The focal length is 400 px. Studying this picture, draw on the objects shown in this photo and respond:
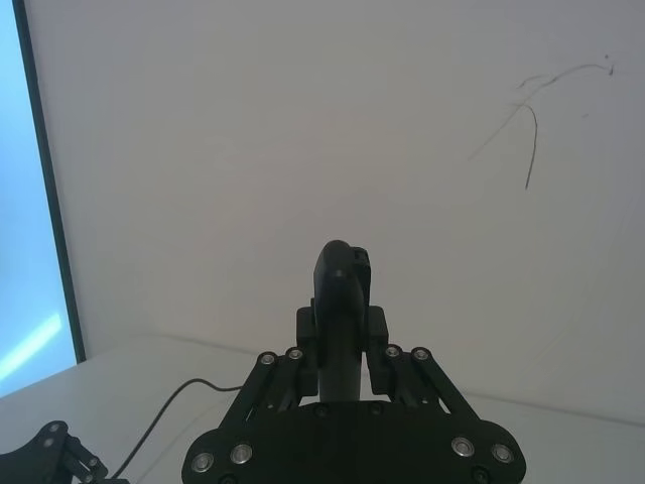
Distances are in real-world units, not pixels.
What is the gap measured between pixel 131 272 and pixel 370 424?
3.133 feet

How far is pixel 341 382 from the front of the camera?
0.513ft

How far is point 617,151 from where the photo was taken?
0.491 meters

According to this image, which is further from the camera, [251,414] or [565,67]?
[565,67]

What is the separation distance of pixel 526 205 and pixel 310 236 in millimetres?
346

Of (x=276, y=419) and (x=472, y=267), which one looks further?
(x=472, y=267)

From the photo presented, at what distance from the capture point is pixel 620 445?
51.1cm

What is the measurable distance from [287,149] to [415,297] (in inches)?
13.07

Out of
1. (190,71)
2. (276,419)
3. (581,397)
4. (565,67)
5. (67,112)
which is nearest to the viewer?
(276,419)

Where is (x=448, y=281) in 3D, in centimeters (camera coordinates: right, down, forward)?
(19.3, 6.2, 61.5)

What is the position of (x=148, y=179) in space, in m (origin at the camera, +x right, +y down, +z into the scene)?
(-0.376, -0.133, 0.843)

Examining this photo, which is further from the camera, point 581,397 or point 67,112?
point 67,112

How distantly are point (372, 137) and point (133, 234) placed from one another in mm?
605

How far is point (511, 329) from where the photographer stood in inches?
23.30

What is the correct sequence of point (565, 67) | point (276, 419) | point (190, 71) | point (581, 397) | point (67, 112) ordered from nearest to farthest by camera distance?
point (276, 419) < point (565, 67) < point (581, 397) < point (190, 71) < point (67, 112)

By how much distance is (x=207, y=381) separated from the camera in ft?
2.290

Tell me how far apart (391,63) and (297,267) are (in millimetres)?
377

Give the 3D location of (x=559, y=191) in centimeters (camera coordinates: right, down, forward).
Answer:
(31.4, -6.8, 52.4)

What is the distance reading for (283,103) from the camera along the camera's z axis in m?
0.672

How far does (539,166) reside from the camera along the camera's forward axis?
0.532 meters

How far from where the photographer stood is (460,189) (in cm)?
57.9

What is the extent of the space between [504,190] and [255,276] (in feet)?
1.546

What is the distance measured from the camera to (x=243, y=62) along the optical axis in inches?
26.99
